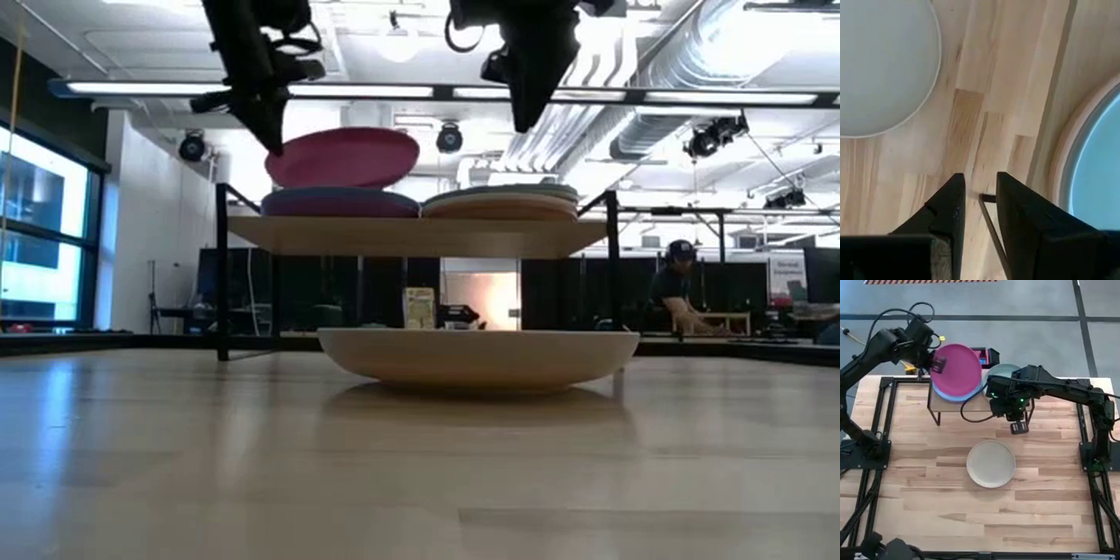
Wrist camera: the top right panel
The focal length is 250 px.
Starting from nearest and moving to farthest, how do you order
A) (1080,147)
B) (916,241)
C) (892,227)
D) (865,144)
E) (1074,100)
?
(916,241)
(1080,147)
(1074,100)
(865,144)
(892,227)

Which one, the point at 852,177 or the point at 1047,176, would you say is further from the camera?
the point at 852,177

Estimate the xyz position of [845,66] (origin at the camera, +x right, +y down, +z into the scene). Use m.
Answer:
(-0.157, -0.086, 0.281)

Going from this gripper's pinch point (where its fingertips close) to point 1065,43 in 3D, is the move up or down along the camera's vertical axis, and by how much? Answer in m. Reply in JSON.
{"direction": "up", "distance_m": 0.087}

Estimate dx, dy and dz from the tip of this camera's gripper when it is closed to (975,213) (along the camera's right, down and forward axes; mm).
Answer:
(-9, 86, 250)

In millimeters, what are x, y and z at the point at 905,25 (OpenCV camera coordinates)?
(-86, -131, 281)

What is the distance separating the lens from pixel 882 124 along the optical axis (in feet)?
0.946

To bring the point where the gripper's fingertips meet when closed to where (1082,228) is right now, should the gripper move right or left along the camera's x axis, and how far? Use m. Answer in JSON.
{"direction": "right", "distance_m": 0.024}

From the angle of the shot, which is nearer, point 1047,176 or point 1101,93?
point 1101,93

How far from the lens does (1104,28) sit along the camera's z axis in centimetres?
18.1

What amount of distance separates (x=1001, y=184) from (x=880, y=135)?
0.842 feet

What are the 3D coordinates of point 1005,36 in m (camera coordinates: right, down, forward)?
(0.030, -0.127, 0.313)

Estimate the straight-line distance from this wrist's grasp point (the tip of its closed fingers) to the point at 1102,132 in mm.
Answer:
107

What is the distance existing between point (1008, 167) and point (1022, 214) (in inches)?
11.11

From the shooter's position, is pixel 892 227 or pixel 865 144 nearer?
pixel 865 144

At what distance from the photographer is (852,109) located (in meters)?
0.291

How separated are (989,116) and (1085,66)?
16.2 centimetres

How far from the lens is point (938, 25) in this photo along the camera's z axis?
0.942 feet

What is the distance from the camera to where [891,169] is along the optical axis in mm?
324

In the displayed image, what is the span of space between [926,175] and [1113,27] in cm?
25.7

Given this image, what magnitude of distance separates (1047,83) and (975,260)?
275mm

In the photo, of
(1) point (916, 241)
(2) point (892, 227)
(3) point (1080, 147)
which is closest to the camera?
(1) point (916, 241)

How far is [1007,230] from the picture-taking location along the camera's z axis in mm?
88

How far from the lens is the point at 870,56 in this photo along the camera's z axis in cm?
28.5

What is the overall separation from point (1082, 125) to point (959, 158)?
0.201 m

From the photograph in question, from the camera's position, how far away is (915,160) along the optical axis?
0.327m

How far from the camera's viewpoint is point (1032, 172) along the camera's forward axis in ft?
0.666
